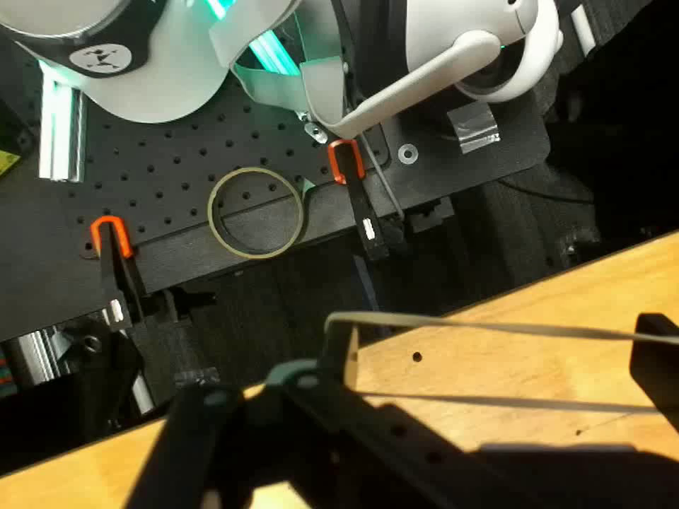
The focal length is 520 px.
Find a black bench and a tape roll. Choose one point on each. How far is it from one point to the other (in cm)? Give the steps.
Black bench: at (176, 167), depth ≈ 50.5 cm
Tape roll: at (254, 253), depth ≈ 50.9 cm
Gap across the image ≈ 11.2 cm
Depth gap = 50.9 - 50.5 = 0.4 cm
Straight-line distance = √(gap across the image² + depth gap²) = √(11.2² + 0.4²) = 11.2 cm
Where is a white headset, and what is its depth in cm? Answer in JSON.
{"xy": [439, 80], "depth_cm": 33.7}
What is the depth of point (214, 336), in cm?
150.2
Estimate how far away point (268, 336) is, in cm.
149.7
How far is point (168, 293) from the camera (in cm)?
55.2
